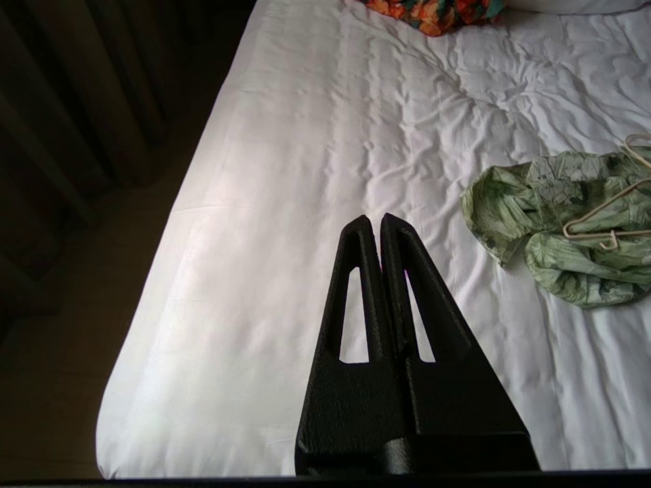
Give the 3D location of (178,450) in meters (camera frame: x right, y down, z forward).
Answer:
(-0.160, 0.226, 0.473)

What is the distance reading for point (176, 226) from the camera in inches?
25.88

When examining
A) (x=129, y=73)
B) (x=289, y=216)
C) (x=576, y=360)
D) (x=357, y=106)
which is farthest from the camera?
(x=129, y=73)

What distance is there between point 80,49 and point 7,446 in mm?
966

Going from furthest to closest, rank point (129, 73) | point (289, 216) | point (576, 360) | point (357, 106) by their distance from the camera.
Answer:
point (129, 73), point (357, 106), point (289, 216), point (576, 360)

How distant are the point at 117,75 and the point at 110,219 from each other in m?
0.452

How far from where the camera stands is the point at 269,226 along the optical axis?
2.124ft

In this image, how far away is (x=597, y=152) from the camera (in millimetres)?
732

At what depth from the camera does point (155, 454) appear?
0.474 meters

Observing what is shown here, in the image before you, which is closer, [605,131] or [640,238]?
[640,238]

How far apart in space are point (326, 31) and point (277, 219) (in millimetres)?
523

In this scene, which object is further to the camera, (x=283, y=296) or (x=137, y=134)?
(x=137, y=134)

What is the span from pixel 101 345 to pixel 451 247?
99.8cm

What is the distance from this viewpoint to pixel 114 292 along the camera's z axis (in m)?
1.276

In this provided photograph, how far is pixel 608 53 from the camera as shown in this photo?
89.6cm

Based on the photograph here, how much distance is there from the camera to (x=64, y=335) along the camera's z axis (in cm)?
119.8

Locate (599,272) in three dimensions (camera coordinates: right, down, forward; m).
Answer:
(0.354, 0.036, 0.546)

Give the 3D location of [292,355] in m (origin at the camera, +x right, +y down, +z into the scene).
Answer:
(-0.040, 0.136, 0.529)

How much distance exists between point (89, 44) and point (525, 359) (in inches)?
46.55

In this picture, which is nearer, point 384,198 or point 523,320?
point 523,320

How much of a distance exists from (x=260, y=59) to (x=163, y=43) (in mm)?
817

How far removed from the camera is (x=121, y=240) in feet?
4.566

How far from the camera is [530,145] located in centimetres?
74.5
